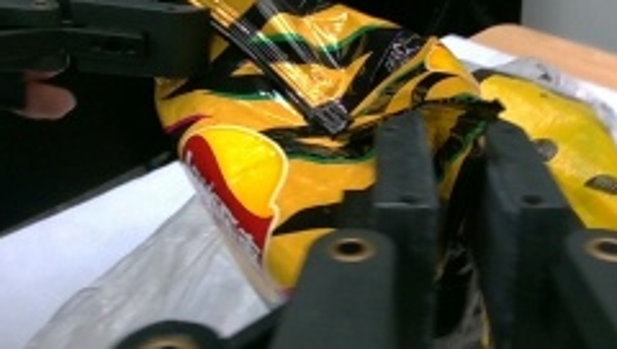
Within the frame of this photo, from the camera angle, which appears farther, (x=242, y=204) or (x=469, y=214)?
(x=242, y=204)

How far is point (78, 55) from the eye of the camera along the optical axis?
18.3 cm

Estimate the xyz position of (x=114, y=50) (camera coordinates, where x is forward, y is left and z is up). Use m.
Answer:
(0.185, 0.060, 0.040)

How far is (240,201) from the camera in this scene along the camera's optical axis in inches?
5.91

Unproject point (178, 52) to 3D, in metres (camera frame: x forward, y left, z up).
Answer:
(0.184, 0.041, 0.039)

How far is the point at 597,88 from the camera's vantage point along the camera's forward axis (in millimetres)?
453

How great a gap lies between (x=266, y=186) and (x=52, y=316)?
26.3 centimetres

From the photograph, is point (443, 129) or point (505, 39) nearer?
point (443, 129)

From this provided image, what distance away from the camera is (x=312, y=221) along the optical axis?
132 millimetres

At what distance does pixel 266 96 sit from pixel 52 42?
6.4cm

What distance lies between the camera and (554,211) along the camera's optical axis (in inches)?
2.87

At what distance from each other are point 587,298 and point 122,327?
31.7cm

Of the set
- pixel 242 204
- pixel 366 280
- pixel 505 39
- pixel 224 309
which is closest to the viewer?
pixel 366 280

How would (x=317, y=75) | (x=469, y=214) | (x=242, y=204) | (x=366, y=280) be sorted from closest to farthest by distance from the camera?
(x=366, y=280)
(x=469, y=214)
(x=242, y=204)
(x=317, y=75)

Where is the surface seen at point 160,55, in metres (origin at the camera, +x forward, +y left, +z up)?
(0.185, 0.046, 0.039)

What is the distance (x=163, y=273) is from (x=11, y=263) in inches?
4.60

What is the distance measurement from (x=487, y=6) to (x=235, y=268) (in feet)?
4.58

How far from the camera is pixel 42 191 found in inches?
48.05

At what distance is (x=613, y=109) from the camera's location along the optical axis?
41.6 cm

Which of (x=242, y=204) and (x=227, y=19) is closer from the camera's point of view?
(x=242, y=204)

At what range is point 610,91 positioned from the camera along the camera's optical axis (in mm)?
444

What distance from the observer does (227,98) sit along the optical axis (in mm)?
181

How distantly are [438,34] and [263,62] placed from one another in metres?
1.54
